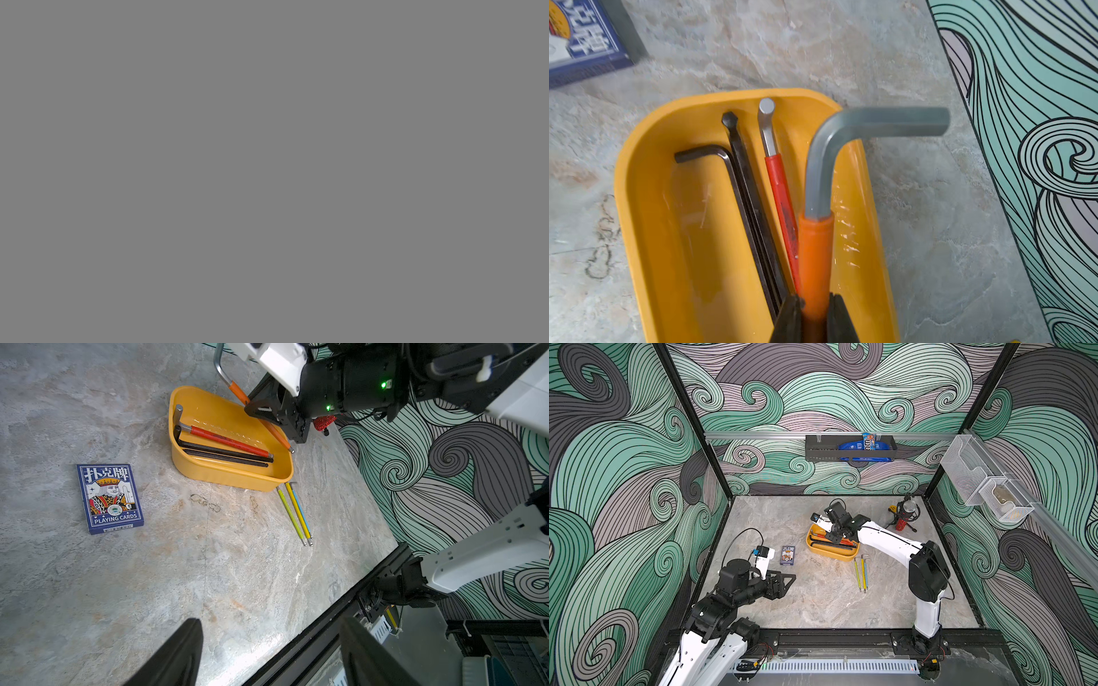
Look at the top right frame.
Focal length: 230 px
Question: I want to know how far the spot at (578, 256) is from the camera. Answer in a sentence.
Answer: The camera depth at the spot at (578, 256) is 15.3 cm.

Question: how far away is the orange-sleeved hex key at (815, 243) from the camera in this shot
Answer in a sentence.
Answer: From the viewpoint of this photo, the orange-sleeved hex key at (815, 243) is 7.3 cm away.

Question: Which has the larger depth value, the spot at (723, 58) or the spot at (642, 216)? Answer in a sentence.
Answer: Between the spot at (642, 216) and the spot at (723, 58), the one that lies farther from the camera is the spot at (723, 58).

Question: Find the depth of the spot at (673, 267). Answer in a sentence.
Answer: Measured from the camera, the spot at (673, 267) is 17.4 cm away.

Question: Depth of the spot at (709, 217) from the viewer? Answer in a sentence.
Answer: In this image, the depth of the spot at (709, 217) is roughly 19.4 cm.

